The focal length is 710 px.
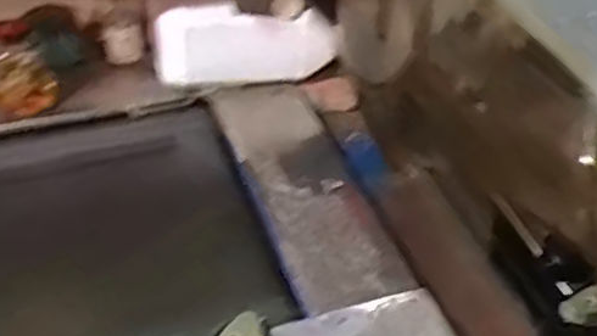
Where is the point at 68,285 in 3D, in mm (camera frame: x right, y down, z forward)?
(-306, 160, 1000)

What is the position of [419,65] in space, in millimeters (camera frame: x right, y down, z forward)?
(175, -147, 1022)

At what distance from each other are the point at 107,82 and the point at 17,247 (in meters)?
0.297

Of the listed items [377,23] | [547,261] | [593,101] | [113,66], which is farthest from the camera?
[113,66]

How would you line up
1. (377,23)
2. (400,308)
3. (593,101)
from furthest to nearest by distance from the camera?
(377,23) → (400,308) → (593,101)

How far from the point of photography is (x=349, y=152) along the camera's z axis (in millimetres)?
1166

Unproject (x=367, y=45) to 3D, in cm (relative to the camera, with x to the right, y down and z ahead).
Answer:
(10.8, -18.9, 111.6)

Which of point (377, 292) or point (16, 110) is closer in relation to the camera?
point (377, 292)

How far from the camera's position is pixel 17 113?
1.086 metres

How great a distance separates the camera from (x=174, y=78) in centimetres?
111.3

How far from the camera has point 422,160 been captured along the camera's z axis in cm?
109.0

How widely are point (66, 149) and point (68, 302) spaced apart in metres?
0.218

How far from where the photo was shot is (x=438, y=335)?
0.754m

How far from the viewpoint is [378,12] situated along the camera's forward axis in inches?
40.40

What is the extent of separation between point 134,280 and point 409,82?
1.572 feet

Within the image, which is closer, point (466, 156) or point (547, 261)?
point (547, 261)

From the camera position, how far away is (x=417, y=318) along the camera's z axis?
763 mm

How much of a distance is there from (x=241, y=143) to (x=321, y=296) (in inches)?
12.42

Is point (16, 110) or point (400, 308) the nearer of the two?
point (400, 308)

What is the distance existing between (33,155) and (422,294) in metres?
0.587

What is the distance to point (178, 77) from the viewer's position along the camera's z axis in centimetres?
111.7

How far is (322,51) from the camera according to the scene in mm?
1137

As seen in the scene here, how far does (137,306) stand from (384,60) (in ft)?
1.669
